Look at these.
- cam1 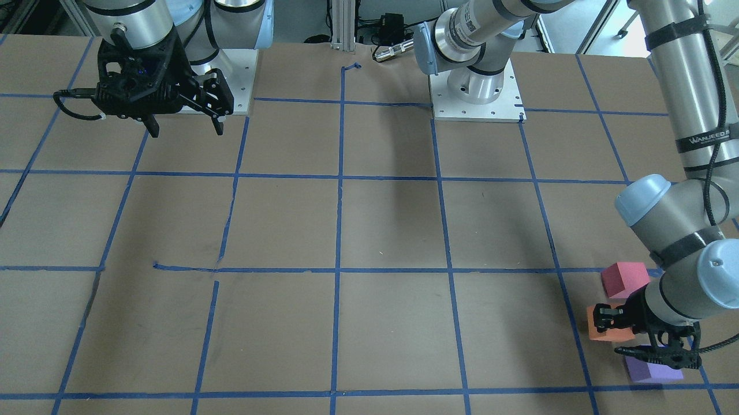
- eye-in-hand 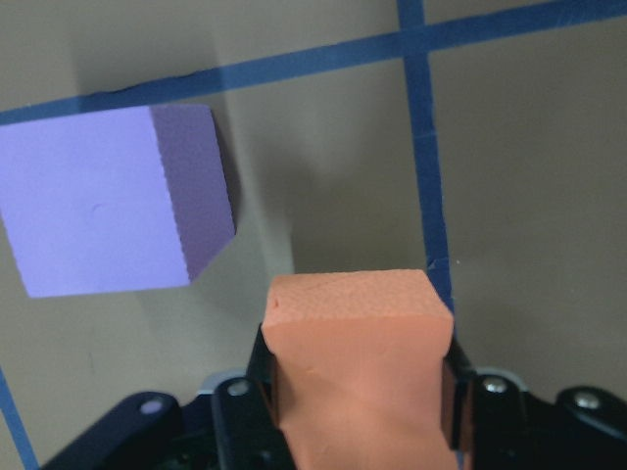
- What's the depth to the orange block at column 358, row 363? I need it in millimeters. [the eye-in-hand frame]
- 133 mm.
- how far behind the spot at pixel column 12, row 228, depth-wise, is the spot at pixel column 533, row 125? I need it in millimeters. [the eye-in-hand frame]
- 30 mm.
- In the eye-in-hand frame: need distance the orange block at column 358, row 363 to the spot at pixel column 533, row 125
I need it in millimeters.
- 123 mm.
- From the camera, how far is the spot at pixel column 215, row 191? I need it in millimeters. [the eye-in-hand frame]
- 189 mm.
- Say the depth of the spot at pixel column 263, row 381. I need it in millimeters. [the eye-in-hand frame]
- 118 mm.
